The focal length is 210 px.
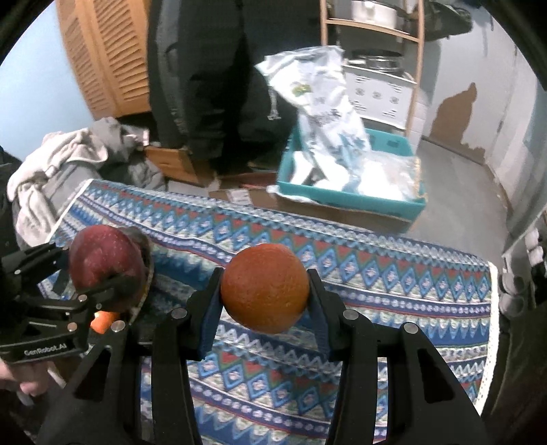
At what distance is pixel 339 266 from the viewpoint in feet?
0.99

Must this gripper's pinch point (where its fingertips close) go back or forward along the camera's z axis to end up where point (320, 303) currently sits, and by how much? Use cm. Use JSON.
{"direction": "back", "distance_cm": 4.3}

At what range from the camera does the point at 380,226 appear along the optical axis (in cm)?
44.3

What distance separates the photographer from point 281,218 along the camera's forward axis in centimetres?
35.0

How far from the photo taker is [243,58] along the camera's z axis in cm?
39.7

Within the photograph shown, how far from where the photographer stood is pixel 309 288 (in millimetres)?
100

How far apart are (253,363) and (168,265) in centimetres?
20.8

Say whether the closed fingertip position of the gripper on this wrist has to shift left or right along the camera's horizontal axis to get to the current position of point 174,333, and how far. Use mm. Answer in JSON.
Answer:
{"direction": "left", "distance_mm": 33}

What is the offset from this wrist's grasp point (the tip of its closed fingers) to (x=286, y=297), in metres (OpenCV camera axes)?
(0.009, -0.003, -0.041)

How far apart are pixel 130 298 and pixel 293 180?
432 mm

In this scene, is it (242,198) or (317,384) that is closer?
(317,384)

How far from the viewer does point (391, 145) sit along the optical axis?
1.696ft

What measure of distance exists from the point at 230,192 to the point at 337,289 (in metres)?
0.53

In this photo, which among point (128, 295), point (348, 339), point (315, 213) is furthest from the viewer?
point (315, 213)

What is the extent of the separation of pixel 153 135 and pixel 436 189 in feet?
4.97

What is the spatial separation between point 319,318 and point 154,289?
1.001ft

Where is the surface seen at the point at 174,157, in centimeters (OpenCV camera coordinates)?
(-40.4, -28.3, 85.3)

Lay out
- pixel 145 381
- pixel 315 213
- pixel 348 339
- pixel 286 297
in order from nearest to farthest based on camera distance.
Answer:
1. pixel 348 339
2. pixel 286 297
3. pixel 145 381
4. pixel 315 213

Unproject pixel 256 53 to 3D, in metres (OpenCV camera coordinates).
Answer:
(-0.020, -0.394, 0.382)

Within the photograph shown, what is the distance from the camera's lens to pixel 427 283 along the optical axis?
258 millimetres

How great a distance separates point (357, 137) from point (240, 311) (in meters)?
0.54

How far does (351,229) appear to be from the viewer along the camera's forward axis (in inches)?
12.91

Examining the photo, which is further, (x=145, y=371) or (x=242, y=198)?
(x=242, y=198)

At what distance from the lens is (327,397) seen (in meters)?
0.20

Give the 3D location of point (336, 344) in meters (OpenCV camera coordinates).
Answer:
(0.025, 0.043, 0.062)

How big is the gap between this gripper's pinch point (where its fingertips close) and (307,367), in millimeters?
198
